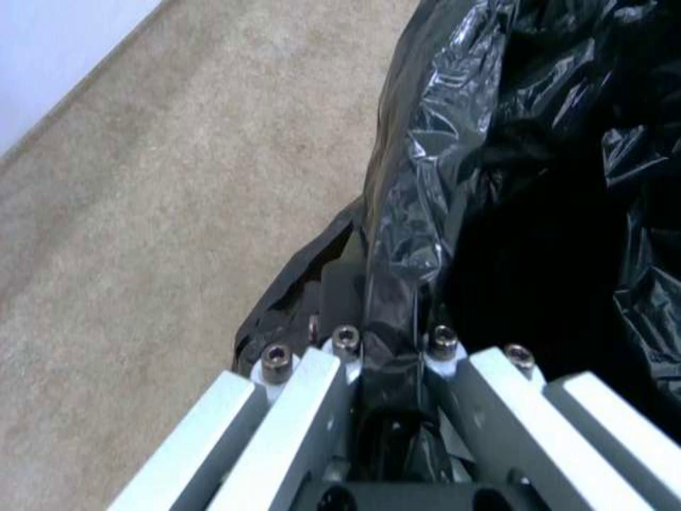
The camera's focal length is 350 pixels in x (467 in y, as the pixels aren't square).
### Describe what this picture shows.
A gripper with pale metal fingers holds the edge of a shiny black plastic bag above a beige floor, with a pale surface in the top left corner.

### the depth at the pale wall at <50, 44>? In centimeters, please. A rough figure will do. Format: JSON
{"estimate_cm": 49}

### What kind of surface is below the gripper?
A beige, carpet-like floor

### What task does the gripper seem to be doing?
Gripping a black plastic bag

